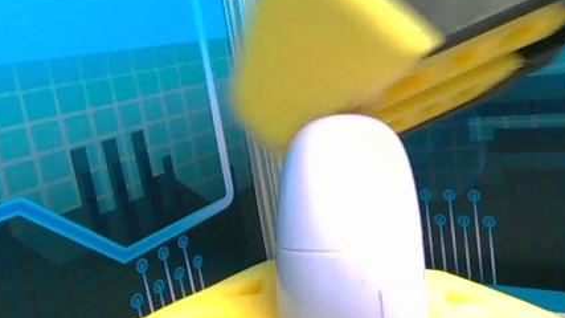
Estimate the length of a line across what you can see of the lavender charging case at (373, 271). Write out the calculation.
Real span: about 1.9 cm
Edge pixels: (278, 271), (425, 271)
Span in the image = 425 - 278 = 147 px
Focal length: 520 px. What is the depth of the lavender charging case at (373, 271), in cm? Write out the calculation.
Distance = focal length * real span / span in the image = 520 * 1.9 / 147 = 6.7 cm
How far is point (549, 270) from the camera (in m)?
0.706
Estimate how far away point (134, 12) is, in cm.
67.8
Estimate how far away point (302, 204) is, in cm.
6.7
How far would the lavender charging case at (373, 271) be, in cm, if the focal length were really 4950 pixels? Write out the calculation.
Distance = focal length * real span / span in the image = 4950 * 1.9 / 147 = 64.0 cm
